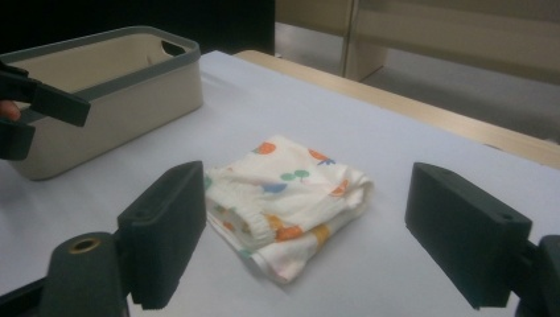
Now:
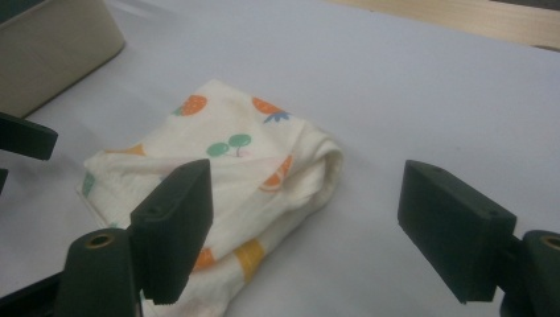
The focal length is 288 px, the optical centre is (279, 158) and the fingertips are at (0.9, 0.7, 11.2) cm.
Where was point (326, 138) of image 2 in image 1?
[364, 174]
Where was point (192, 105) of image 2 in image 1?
[265, 148]
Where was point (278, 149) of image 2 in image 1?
[329, 180]
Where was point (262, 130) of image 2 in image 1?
[316, 169]
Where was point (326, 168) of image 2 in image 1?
[364, 192]
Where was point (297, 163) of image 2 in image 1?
[350, 184]
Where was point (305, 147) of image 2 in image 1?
[353, 176]
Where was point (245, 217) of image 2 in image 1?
[320, 210]
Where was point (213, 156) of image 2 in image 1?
[285, 180]
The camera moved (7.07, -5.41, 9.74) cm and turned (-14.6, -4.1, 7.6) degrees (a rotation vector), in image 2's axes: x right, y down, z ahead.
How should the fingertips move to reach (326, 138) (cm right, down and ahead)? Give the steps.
Same point in image 1: (364, 174)
Lens distortion: small
With the camera's turn undone = (364, 174) rotated by (14.6, 4.1, -7.6) degrees = (386, 86)
Disparity in x = 386 - 326 = 60 px
Pixels from centre = 386 - 279 = 107 px
Depth = (focal length * move right - pixels from centre * move ahead) / disparity = (288 * 7.07 - 107 * 9.74) / 60 = (2036.16 - 1042.18) / 60 = 993.98 / 60 = 16.6 cm
Right of the camera = (x - centre x) * depth / focal length = (326 - 279) * 16.6 / 288 = 2.7 cm
Down from the camera = (y - centre y) * depth / focal length = (138 - 158) * 16.6 / 288 = -1.2 cm
From the fingertips = (right, down, depth) - fingertips = (2.7, -1.2, 16.6) - (0.9, 0.7, 11.2) = (1.8, -1.9, 5.4) cm
Is that point where the fingertips would close? no
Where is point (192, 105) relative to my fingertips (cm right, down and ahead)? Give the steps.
Same point in image 1: (265, 148)
Lens distortion: small
With the camera's turn undone = (265, 148) rotated by (14.6, 4.1, -7.6) degrees = (279, 73)
Disparity in x = 279 - 192 = 87 px
Pixels from centre = 279 - 279 = 0 px
Depth = (focal length * move right - pixels from centre * move ahead) / disparity = (288 * 7.07 - 0 * 9.74) / 87 = (2036.16 - 0) / 87 = 2036.16 / 87 = 23.4 cm
Right of the camera = (x - centre x) * depth / focal length = (192 - 279) * 23.4 / 288 = -7.1 cm
Down from the camera = (y - centre y) * depth / focal length = (105 - 158) * 23.4 / 288 = -4.3 cm
From the fingertips = (right, down, depth) - fingertips = (-7.1, -4.3, 23.4) - (0.9, 0.7, 11.2) = (-8.0, -5.0, 12.2) cm
Is that point where the fingertips would close? no
